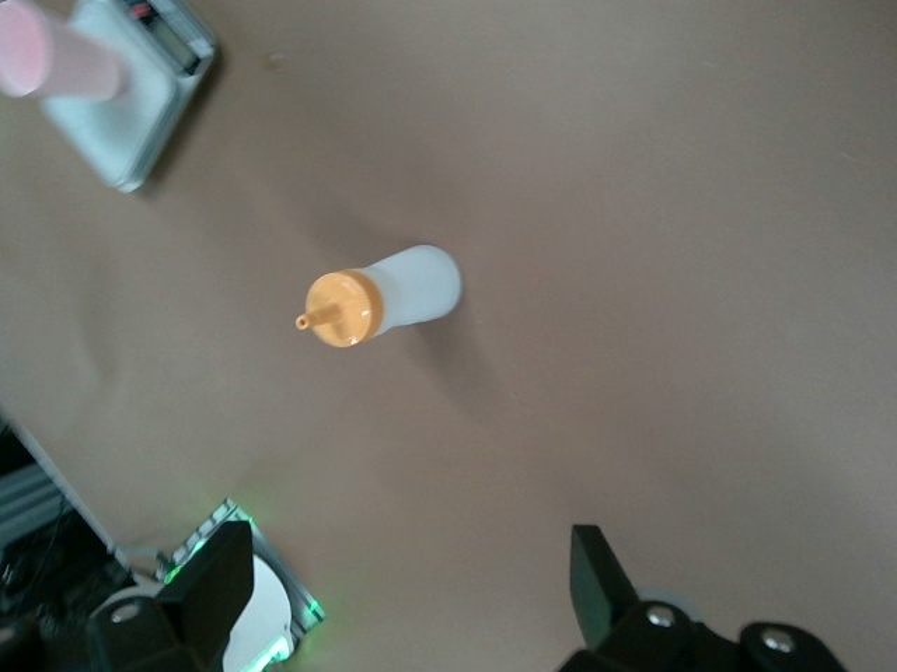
Query: depth from camera for the sauce
No need to be exact.
Result: 391 millimetres
Query: gripper axis vs the sauce: inside 40 millimetres? True or false?
Result: false
